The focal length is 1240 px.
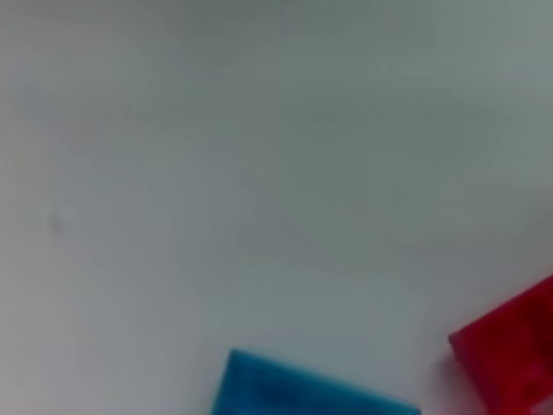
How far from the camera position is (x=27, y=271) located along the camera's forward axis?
8.22 inches

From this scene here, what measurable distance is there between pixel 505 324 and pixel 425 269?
0.017 m

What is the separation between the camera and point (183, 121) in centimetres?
20.7

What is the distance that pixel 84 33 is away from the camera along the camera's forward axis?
210mm

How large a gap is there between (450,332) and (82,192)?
65 millimetres

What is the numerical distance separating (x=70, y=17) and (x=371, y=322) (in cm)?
7.2

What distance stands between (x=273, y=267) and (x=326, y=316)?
0.012 metres

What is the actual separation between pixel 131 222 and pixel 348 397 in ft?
0.153

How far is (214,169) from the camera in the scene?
206 millimetres

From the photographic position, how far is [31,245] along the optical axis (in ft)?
0.686

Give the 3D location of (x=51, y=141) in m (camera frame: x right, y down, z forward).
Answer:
(-0.037, -0.011, 0.210)

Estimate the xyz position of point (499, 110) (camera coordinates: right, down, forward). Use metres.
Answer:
(0.037, -0.016, 0.201)

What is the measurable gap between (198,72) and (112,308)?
41 millimetres

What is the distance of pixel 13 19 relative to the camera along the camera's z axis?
212 mm

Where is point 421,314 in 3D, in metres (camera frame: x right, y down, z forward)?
(0.024, 0.017, 0.201)

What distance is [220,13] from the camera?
208mm

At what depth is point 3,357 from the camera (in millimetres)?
208

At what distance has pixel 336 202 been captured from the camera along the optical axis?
204mm
